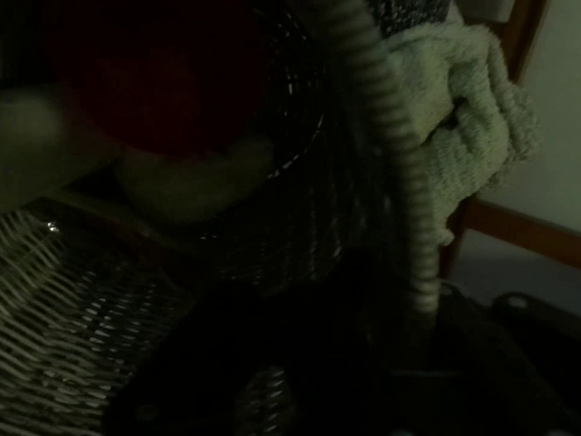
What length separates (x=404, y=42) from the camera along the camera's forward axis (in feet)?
2.142

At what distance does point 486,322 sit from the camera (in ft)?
0.343

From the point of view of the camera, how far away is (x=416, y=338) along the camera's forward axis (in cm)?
11.0

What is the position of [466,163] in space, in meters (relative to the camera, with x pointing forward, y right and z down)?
(0.710, 0.280, -0.087)

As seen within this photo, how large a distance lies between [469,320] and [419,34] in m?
0.648

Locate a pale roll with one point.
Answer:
(17, 145)

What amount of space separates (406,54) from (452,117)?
0.162m

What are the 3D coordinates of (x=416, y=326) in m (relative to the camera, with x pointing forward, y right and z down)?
(0.110, 0.031, 0.027)

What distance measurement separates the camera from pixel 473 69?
692mm

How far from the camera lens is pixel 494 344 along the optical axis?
0.095 meters

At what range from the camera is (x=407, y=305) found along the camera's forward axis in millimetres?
109

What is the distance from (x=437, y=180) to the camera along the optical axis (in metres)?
0.688

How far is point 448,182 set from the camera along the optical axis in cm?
69.6
